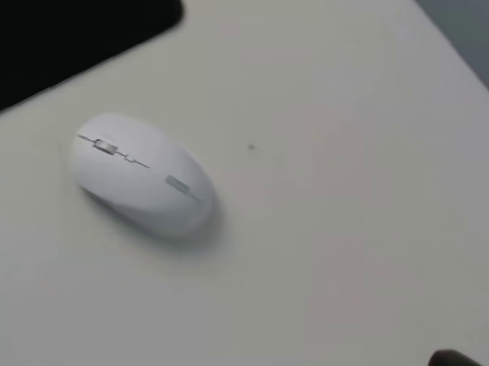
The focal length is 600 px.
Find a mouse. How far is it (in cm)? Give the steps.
Pixel: (141, 173)
Endpoints: (79, 130), (208, 221)
Span in pixels = sqrt((208 - 79)^2 + (221 - 130)^2) = 158 px
Physical span: about 11.4 cm
Distance = focal length * physical span / span in pixels = 600 * 11.4 / 158 = 43.3 cm
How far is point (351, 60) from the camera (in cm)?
51.0
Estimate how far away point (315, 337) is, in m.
0.45
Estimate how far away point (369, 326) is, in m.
0.46
